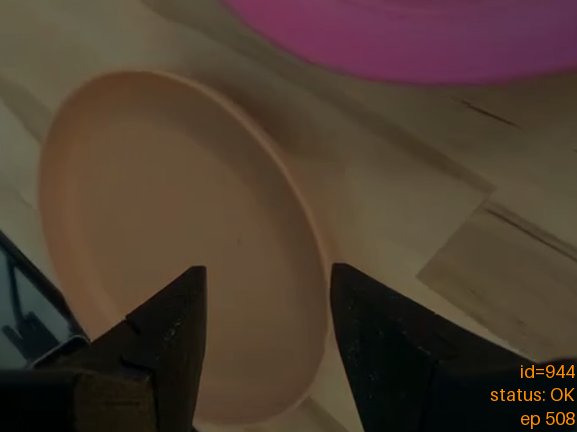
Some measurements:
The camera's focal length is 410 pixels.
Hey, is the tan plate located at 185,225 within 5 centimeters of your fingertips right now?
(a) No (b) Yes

(a) No

